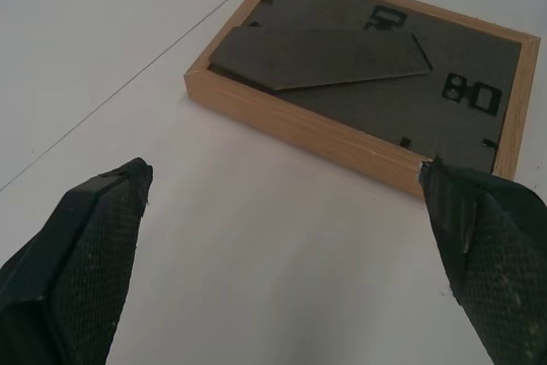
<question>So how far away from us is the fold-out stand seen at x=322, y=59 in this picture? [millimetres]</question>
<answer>Approx. 220 mm</answer>
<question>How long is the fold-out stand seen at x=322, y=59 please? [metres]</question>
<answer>Approx. 0.121 m</answer>
